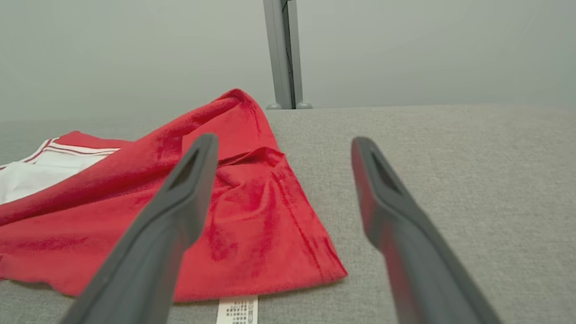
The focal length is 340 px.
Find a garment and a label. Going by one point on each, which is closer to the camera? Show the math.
Garment: pixel (23, 220), depth ≈ 27.7 cm
Label: pixel (236, 313), depth ≈ 20.6 cm
Comparison: 20.6 < 27.7
Closer: label
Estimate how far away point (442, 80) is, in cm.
70.3
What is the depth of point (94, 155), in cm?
36.4
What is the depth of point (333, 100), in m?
0.759
